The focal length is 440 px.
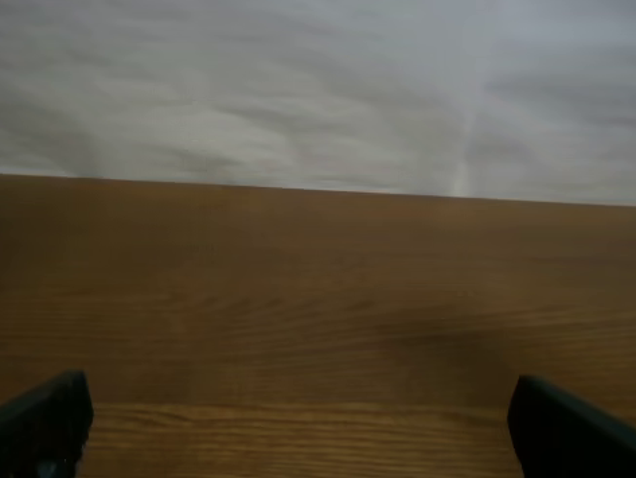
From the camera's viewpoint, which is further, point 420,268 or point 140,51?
point 140,51

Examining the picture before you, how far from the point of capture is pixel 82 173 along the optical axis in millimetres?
614

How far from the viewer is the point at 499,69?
0.59 m

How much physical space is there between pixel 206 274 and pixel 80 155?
1.038 ft

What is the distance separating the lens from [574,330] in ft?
1.37

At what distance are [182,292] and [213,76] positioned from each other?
12.08 inches

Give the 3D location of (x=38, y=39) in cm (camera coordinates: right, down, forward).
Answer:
(-35.0, -24.9, 52.3)

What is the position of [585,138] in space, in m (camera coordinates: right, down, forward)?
(0.385, -0.146, 0.647)

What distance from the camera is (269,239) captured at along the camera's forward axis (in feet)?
1.69

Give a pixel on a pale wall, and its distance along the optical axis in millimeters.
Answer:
[304,77], 576 millimeters

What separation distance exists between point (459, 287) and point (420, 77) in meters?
0.29

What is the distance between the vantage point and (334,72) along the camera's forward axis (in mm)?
575

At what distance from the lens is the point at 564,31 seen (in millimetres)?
573

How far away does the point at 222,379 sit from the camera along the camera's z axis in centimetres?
32.5

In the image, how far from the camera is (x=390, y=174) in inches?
25.74

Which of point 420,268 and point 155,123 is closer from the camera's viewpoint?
point 420,268

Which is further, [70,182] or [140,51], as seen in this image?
[70,182]

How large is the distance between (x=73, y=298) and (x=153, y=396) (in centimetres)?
14.7
